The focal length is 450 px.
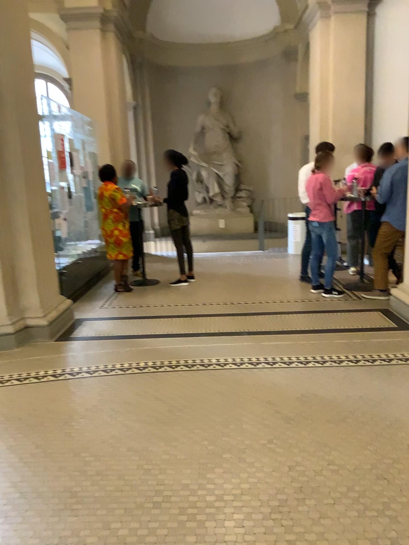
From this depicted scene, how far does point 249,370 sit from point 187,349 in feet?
2.18

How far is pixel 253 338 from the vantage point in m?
3.98

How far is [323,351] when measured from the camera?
11.9 ft

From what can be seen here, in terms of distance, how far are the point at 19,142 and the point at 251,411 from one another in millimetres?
2969

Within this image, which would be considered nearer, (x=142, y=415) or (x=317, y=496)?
(x=317, y=496)

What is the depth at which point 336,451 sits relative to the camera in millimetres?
2316

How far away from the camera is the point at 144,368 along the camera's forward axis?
3.46 metres

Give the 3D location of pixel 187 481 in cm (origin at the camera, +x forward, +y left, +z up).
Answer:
(214, 8, -99)

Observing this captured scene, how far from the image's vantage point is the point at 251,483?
2.11 meters

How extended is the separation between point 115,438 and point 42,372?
119 centimetres

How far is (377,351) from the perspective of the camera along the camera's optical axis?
354 cm

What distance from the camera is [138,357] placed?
3660mm

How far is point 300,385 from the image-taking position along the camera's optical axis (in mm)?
3068

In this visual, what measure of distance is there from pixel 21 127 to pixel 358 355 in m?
3.38

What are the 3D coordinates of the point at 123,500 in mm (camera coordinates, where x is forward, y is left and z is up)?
(2031, 366, -1028)

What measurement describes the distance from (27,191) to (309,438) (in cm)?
314

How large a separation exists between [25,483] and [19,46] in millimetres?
3411

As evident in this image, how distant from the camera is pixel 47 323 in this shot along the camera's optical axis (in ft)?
13.8

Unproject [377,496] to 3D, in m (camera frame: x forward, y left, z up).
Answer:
(1.99, -0.75, -0.99)
